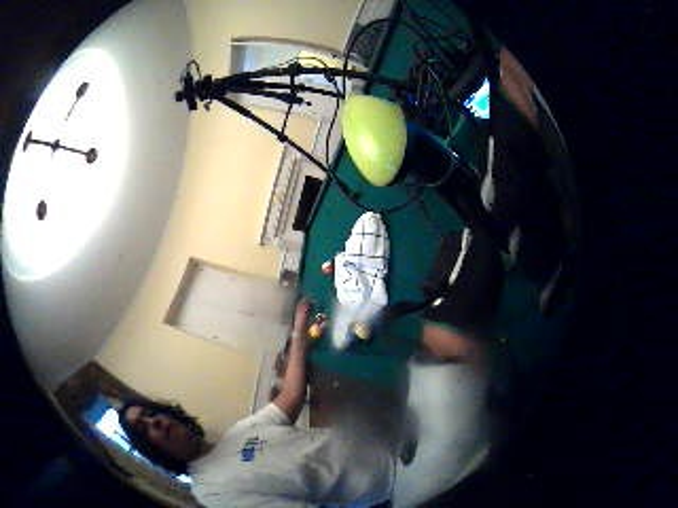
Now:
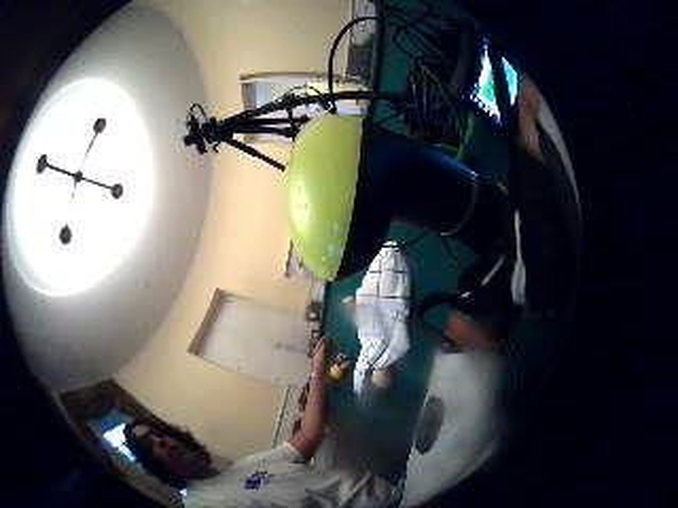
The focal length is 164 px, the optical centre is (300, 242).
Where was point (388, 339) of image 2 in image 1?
[369, 295]
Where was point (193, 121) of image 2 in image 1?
[188, 77]
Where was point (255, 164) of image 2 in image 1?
[235, 127]
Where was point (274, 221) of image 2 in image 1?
[251, 188]
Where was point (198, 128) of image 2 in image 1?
[191, 84]
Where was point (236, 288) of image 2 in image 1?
[210, 256]
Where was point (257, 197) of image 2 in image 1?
[235, 163]
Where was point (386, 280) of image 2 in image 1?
[369, 242]
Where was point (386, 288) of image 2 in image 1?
[368, 249]
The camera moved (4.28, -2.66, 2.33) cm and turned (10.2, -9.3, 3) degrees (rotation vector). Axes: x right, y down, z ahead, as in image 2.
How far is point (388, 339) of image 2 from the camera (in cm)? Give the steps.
Match in image 1: (369, 295)
Lens distortion: too large to triangulate
Depth ~ 27.2 cm
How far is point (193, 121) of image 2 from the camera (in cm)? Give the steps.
Match in image 1: (188, 77)
Lens distortion: too large to triangulate
Depth ~ 42.7 cm
